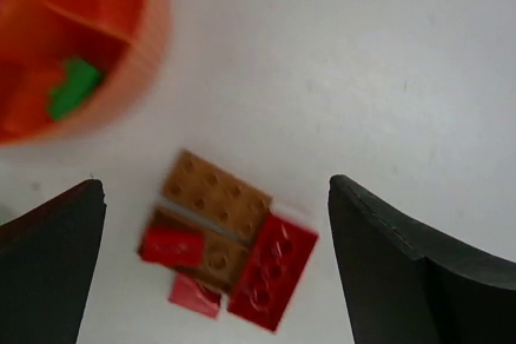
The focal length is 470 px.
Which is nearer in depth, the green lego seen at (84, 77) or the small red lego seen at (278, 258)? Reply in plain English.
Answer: Looks like the green lego.
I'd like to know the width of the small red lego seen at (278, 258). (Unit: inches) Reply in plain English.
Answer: It's about 1.2 inches across.
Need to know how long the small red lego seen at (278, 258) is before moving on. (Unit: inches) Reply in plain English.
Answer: Best guess, 2.5 inches.
